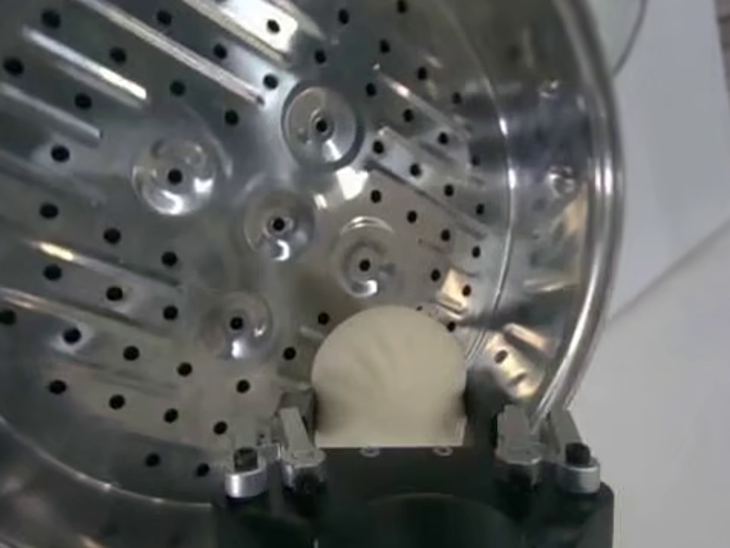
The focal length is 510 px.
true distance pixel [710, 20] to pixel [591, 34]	49 cm
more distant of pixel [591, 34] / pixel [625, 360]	pixel [625, 360]
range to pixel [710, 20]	57 cm
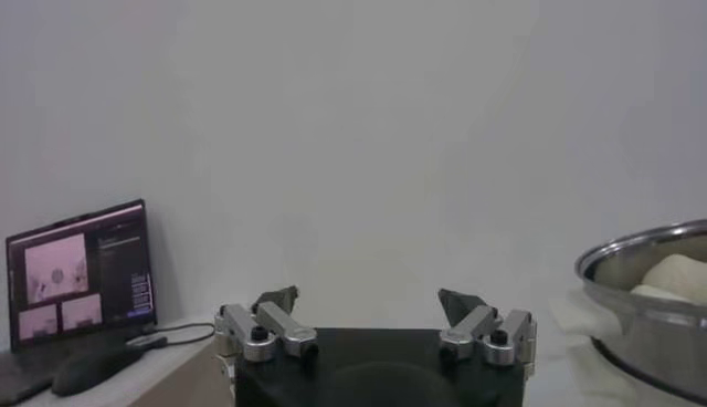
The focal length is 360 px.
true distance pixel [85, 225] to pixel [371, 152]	59 cm
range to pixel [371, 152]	64 cm
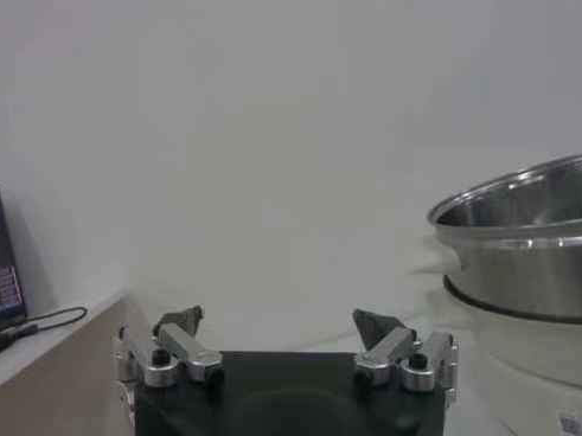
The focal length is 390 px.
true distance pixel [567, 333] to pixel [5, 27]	91 cm
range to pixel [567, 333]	30 cm
